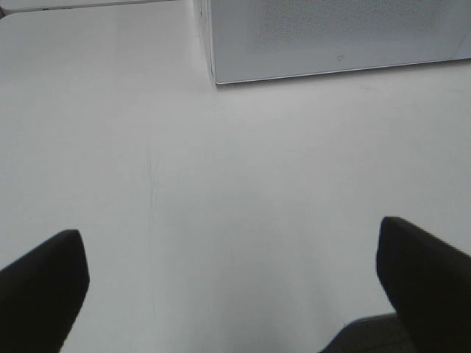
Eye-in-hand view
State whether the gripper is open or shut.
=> The gripper is open, with its dark fingers wide apart.
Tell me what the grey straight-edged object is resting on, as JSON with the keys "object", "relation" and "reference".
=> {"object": "grey straight-edged object", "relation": "on", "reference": "white surface"}
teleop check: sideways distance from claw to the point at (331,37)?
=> It's 135 mm right.
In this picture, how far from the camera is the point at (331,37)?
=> Looks like 486 mm.
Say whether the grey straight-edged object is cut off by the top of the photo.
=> Yes, the grey object runs out of view at the top of the photo.
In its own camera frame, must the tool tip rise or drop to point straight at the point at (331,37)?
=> Head up to aim at the point at (331,37).
